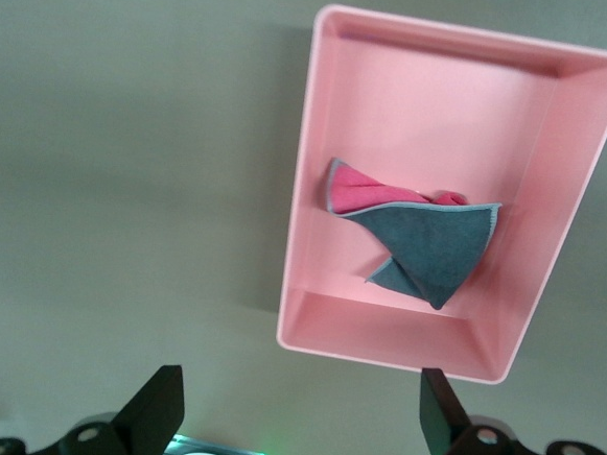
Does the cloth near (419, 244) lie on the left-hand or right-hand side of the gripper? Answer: Right
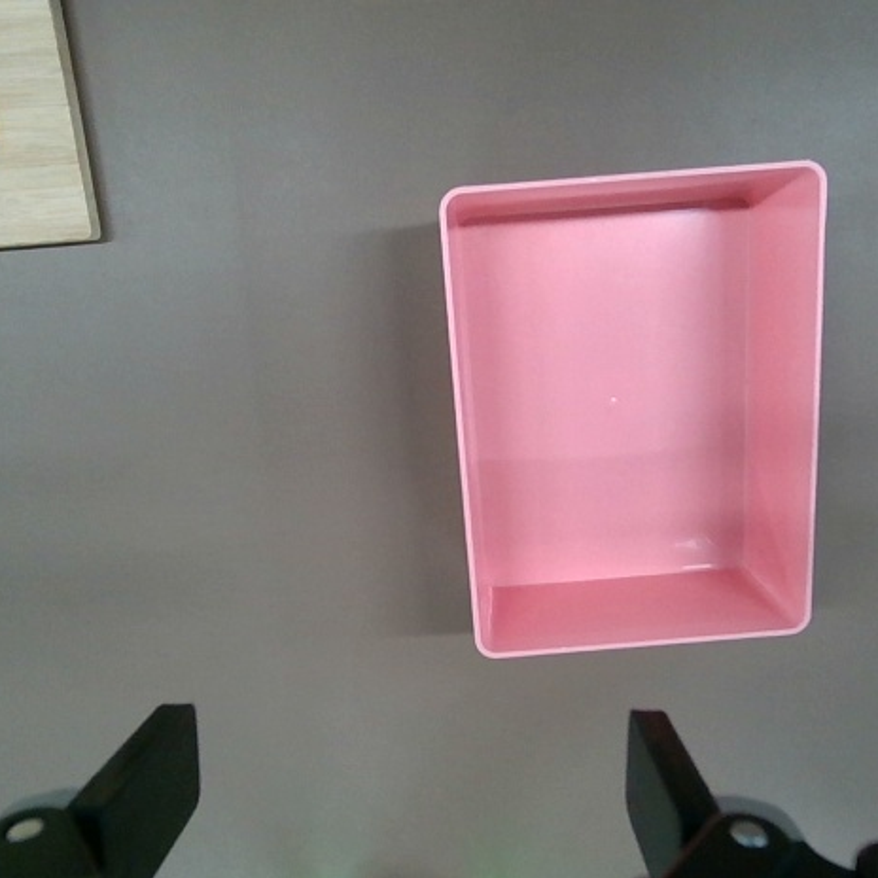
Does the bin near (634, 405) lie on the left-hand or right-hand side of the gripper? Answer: Right
